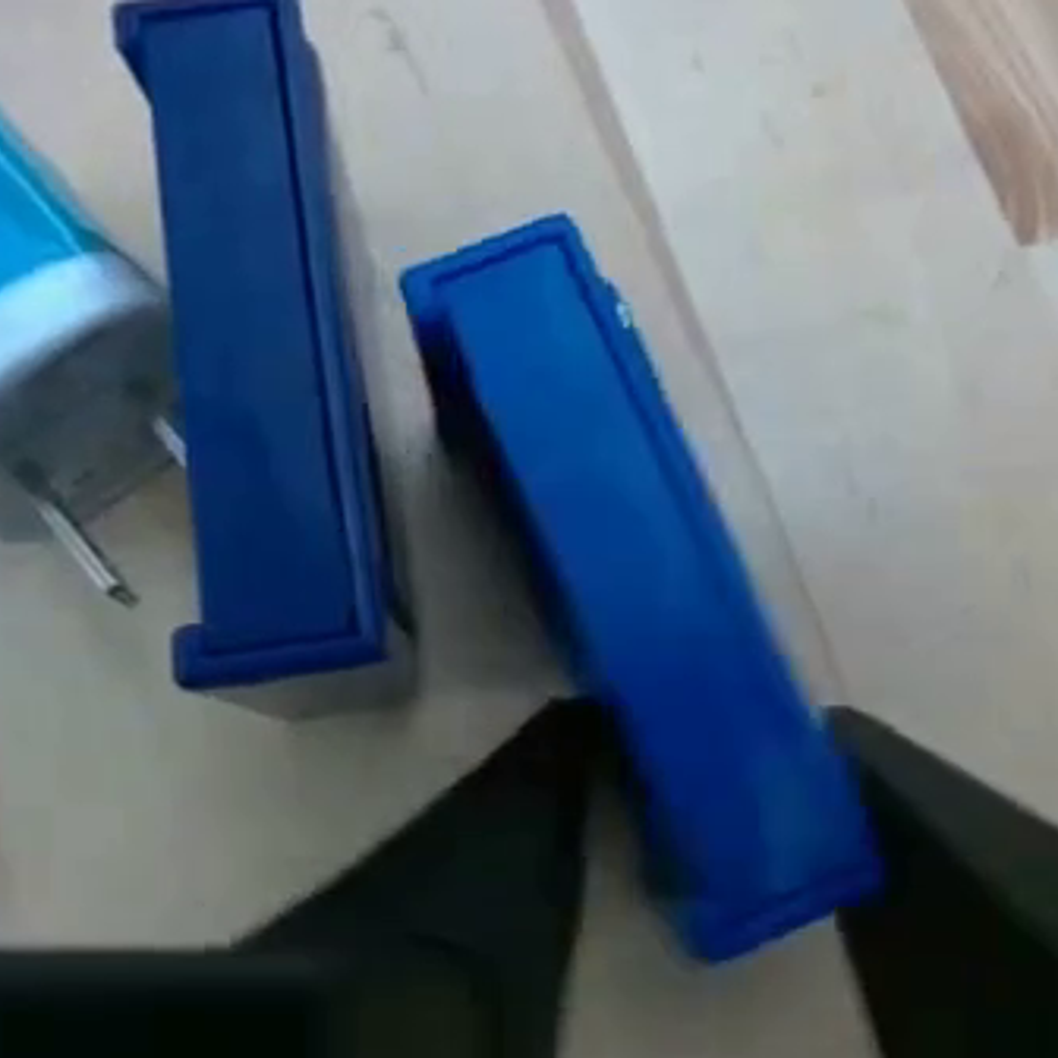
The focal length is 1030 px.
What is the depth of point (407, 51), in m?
0.129
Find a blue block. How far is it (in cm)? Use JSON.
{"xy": [549, 395], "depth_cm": 8.5}
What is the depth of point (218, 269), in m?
0.085
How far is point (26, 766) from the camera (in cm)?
10.7
